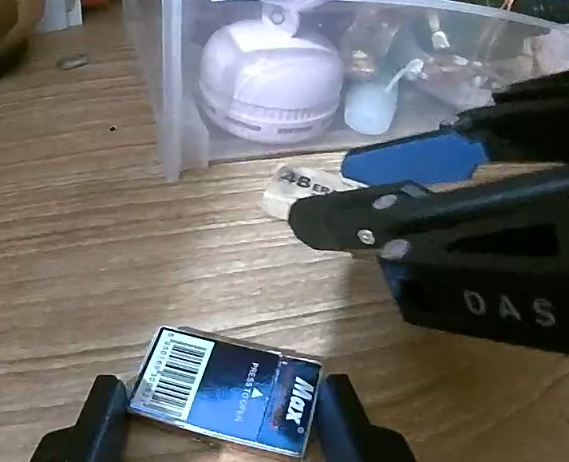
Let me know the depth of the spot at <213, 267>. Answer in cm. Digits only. 16.0
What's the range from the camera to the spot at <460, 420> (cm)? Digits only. 13.2
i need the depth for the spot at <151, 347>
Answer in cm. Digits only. 12.4
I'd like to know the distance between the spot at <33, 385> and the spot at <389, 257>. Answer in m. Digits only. 0.100
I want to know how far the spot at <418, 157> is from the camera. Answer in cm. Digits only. 16.4
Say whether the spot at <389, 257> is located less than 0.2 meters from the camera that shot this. yes
